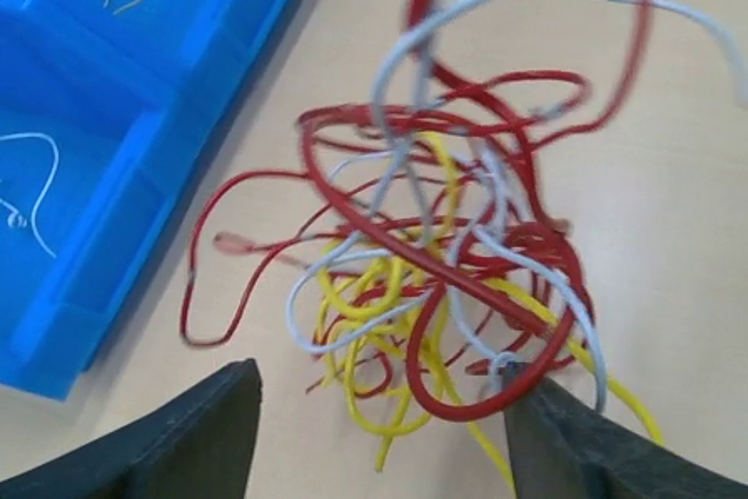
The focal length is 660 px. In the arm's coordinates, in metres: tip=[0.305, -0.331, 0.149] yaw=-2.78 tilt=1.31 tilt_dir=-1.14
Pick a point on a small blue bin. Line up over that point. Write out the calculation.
Small blue bin: at (2, 59)
Where the gripper would land: (482, 466)
Gap right in the picture ≈ -0.218 m
Gap up in the picture ≈ 0.200 m
Picture right, in the arm's axes = (cos(yaw), sin(yaw)) = (cos(-2.78), sin(-2.78)) = (-0.935, -0.354)
Picture up, in the arm's axes = (-sin(yaw), cos(yaw)) = (0.354, -0.935)
Move = gap right × picture right + gap up × picture up = -0.218 × (-0.935, -0.354) + 0.200 × (0.354, -0.935) = (0.275, -0.110) m
Goal = tip + move = (0.305, -0.331) + (0.275, -0.110) = (0.580, -0.441) m
Length of the move = √(0.275² + (-0.110)²) = 0.296 m
Lined up before the move (within 0.02 m)? 0.296 ≥ 0.02, so no
